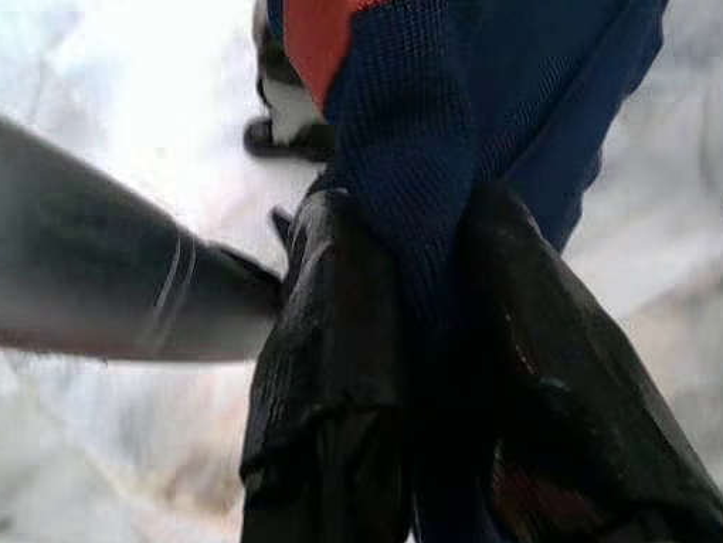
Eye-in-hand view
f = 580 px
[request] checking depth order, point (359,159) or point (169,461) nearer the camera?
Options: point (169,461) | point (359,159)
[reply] point (359,159)
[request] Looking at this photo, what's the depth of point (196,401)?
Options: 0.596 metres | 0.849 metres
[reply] 0.849 metres
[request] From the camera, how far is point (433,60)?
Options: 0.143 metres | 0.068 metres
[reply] 0.068 metres
